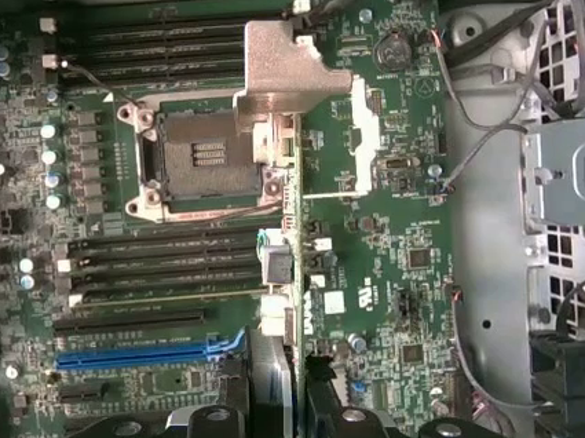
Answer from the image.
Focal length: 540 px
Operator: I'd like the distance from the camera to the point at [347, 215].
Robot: 13.0 in.
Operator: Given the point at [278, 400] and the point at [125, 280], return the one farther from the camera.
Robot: The point at [125, 280].
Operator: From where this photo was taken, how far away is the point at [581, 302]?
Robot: 12.8 in.
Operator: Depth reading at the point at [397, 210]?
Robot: 13.2 in.
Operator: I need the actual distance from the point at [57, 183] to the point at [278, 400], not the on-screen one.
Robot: 8.9 in.
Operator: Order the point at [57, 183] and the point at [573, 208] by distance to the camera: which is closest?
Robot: The point at [573, 208].
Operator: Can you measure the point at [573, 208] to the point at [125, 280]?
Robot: 9.4 in.
